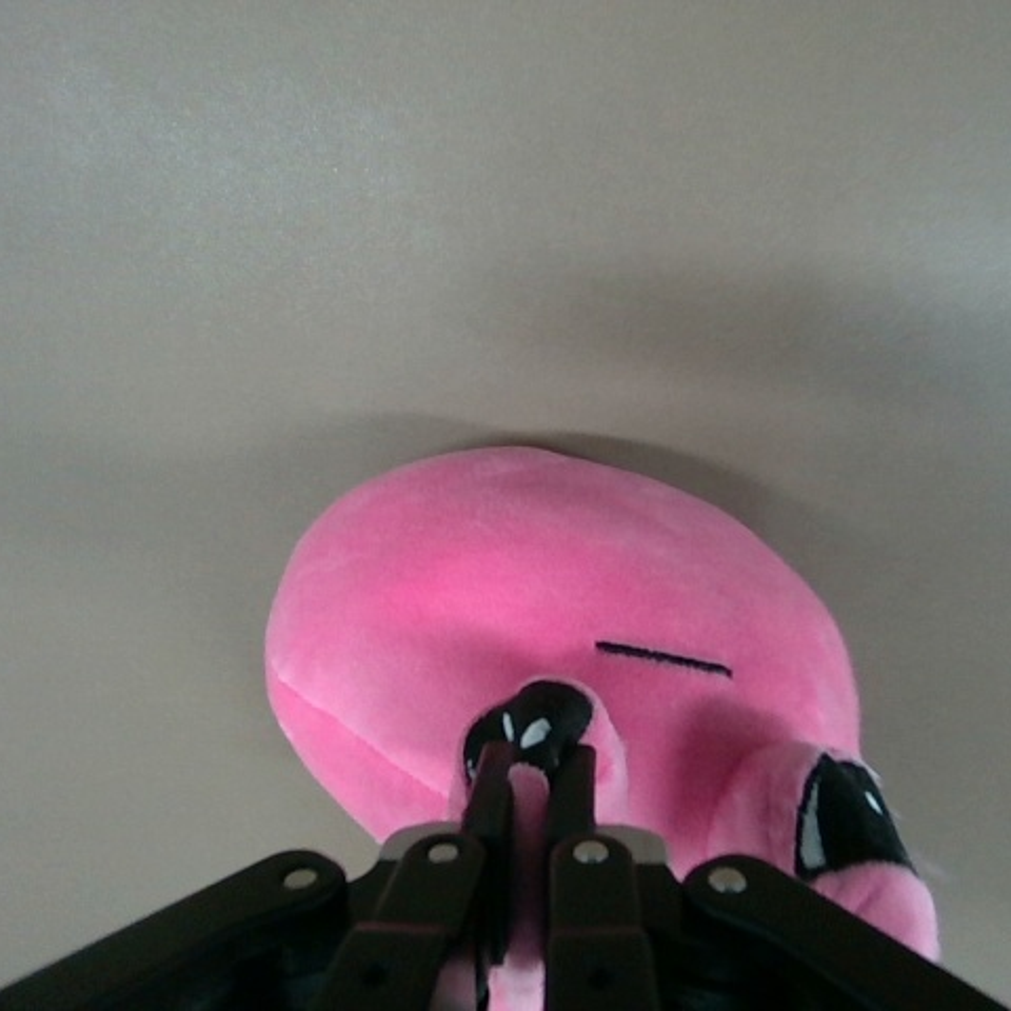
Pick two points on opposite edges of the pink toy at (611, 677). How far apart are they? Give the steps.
Actual size ≈ 15.2 cm
Opposite edges: (275, 605), (858, 730)
Size in the image = √((858 - 275)² + (730 - 605)²) = 596 px
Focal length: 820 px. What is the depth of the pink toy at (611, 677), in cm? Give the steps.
Depth = focal length · actual size / size in the image = 820 · 15.2 / 596 = 20.9 cm
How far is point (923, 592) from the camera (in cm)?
32.4
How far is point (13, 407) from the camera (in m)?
0.286
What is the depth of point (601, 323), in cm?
28.5
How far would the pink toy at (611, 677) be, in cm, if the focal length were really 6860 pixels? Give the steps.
Depth = focal length · actual size / size in the image = 6860 · 15.2 / 596 = 175.0 cm
